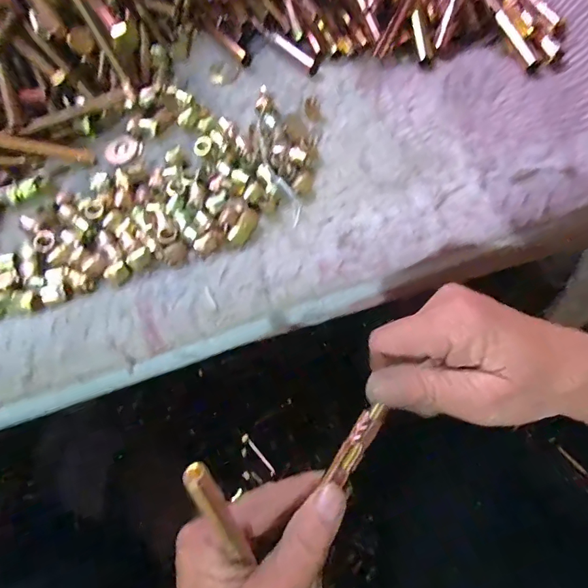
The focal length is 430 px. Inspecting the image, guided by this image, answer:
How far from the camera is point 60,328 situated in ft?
0.826

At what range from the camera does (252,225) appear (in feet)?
0.905

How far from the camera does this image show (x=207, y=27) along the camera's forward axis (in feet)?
1.176

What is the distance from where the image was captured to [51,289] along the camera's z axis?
0.845ft

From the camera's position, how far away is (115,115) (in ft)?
1.055

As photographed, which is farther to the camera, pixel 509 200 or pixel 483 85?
pixel 483 85

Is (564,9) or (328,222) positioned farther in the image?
(564,9)

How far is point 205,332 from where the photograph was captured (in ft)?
0.832

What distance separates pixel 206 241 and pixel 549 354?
19.8 cm

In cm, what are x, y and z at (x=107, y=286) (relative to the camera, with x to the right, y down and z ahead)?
(-11.4, -0.5, 26.1)

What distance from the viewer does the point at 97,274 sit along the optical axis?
26.4cm

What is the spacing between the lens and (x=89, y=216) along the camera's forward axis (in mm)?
279

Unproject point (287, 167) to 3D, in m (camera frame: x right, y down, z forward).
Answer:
(-0.005, -0.087, 0.293)

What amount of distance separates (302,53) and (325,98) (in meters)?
0.044

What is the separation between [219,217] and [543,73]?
0.260 meters

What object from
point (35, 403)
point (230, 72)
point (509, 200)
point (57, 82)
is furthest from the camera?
point (230, 72)

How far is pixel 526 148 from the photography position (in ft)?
0.939

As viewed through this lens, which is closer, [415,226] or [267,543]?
[267,543]

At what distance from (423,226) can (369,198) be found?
0.042 m

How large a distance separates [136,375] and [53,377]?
0.047 m

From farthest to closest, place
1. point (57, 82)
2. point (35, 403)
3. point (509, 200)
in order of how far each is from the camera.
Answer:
1. point (57, 82)
2. point (509, 200)
3. point (35, 403)

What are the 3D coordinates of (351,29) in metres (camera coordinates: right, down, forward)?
(0.046, -0.215, 0.347)

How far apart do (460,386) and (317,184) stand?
16.7 cm
